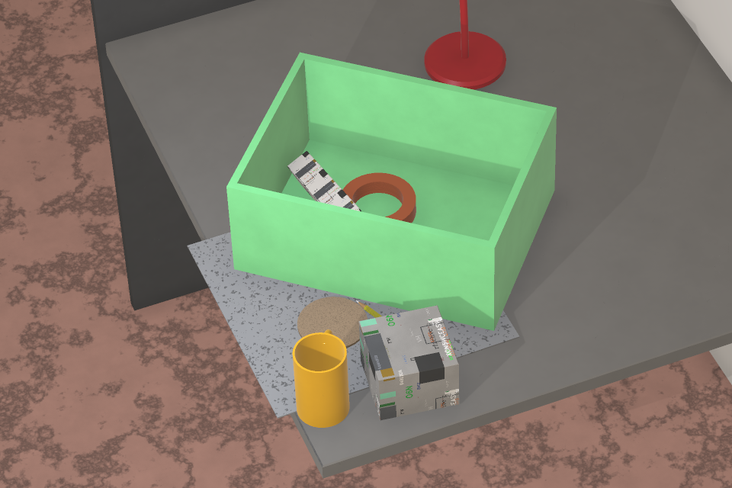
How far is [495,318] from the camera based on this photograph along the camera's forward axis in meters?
4.00

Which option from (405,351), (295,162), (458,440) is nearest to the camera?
(405,351)

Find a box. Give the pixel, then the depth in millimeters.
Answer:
(409,362), 3857 millimeters

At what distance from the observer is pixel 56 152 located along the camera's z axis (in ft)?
17.06

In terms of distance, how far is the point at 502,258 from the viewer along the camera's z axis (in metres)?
3.96

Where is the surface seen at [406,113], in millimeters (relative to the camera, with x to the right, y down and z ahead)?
(60, -195, 4179)

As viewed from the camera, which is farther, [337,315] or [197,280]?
[197,280]

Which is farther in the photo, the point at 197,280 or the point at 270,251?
the point at 197,280

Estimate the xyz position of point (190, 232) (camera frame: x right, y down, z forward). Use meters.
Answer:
(-0.304, -0.019, 4.837)

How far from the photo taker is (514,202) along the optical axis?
3.95 metres

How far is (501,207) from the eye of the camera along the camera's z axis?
417.7 cm

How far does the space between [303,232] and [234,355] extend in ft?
2.85

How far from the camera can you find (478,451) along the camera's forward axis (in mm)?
4668

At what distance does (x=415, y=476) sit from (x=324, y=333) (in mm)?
829

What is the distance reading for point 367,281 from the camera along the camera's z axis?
402.7 cm

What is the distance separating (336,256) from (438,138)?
294 mm

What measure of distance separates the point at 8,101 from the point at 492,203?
1430 millimetres

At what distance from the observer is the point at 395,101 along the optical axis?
416.9cm
